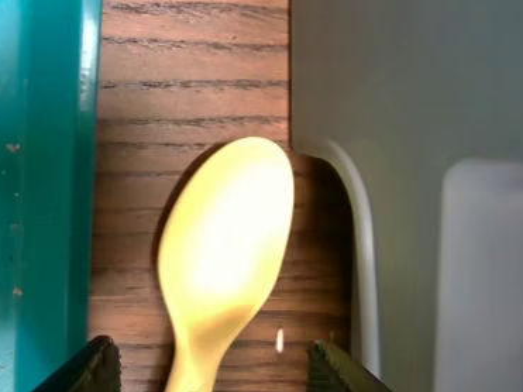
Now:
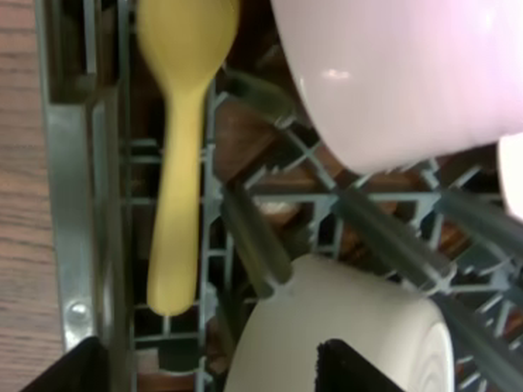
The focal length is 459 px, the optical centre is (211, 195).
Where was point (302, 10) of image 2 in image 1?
out of view
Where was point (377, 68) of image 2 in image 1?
out of view
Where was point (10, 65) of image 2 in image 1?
[196, 138]
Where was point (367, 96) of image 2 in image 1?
out of view
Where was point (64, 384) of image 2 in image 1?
on the gripper
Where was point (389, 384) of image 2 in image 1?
on the gripper
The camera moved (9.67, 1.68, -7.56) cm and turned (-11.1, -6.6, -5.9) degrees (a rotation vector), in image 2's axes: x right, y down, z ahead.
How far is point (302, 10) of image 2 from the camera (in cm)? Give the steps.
In image 1: out of view, so can't triangulate
Depth ≈ 8.7 cm
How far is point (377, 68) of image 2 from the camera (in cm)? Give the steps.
In image 1: out of view, so can't triangulate
Depth ≈ 9.2 cm
